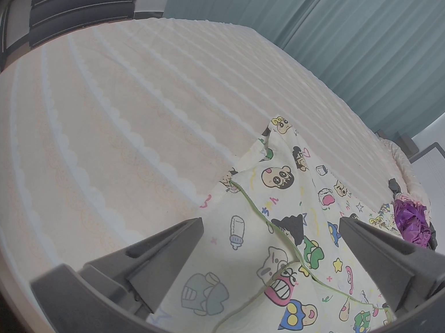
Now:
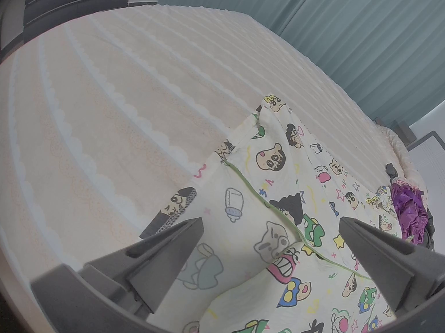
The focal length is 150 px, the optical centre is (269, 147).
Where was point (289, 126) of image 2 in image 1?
[295, 148]
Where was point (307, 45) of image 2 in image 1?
[310, 59]
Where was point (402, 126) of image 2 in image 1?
[404, 138]
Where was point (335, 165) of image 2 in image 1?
[340, 186]
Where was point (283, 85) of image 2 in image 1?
[287, 104]
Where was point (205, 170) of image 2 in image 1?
[211, 199]
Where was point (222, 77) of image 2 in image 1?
[227, 100]
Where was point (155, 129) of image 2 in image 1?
[162, 160]
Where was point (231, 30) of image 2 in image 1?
[236, 46]
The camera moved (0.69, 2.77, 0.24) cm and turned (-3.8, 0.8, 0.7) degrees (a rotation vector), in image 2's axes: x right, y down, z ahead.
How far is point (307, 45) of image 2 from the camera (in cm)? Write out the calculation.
Same point in image 1: (310, 59)
Lens distortion: too large to triangulate
Depth by eye ≈ 116.7 cm
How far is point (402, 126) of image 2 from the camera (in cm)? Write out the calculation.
Same point in image 1: (404, 138)
Lens distortion: too large to triangulate
Depth by eye ≈ 135.5 cm
